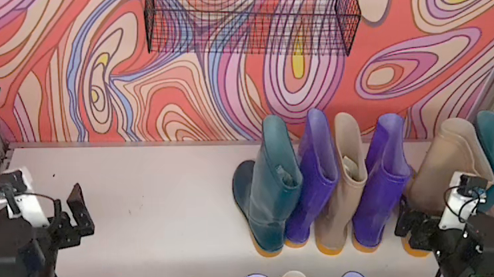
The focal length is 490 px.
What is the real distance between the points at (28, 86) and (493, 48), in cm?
104.2
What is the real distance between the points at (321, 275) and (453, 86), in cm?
71.9
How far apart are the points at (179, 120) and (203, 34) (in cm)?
24.5
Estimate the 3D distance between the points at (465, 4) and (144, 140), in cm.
77.7
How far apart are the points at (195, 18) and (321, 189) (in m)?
0.46
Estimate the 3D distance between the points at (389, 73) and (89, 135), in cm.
74.3
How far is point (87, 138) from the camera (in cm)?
125.1
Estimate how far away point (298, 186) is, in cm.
80.4
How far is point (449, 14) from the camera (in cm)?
100.8
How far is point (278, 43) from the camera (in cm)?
107.2
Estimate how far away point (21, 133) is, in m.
1.24
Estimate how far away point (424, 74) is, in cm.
112.0
